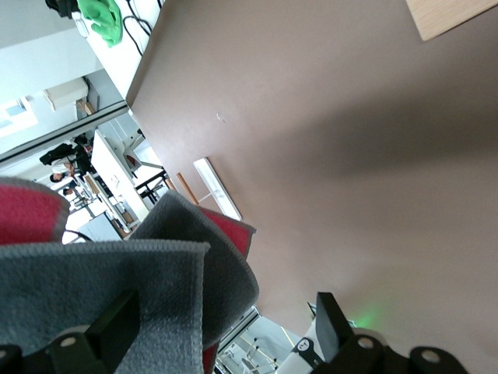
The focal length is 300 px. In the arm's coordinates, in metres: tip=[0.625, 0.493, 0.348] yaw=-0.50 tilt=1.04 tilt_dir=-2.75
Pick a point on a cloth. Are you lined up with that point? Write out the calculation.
Cloth: at (117, 273)
Where the gripper would land if lowered straight down: (473, 77)
Offset right in the image: about -0.043 m
Offset up in the image: about 0.019 m, after correcting for the viewing angle (in raw pixels, the point is below the landing spot)
Image right, in the arm's axes = (cos(yaw), sin(yaw)) = (cos(-0.50), sin(-0.50)) = (0.878, -0.479)
Image up, in the arm's axes = (-sin(yaw), cos(yaw)) = (0.479, 0.878)
Move = offset right * image right + offset up * image up = -0.043 * (0.878, -0.479) + 0.019 * (0.479, 0.878) = (-0.029, 0.037) m
Target = tip + move = (0.625, 0.493) + (-0.029, 0.037) = (0.596, 0.530) m
Length of the move = sqrt((-0.029)^2 + 0.037^2) = 0.047 m
Lined up (within 0.02 m)? 0.047 >= 0.02, so no
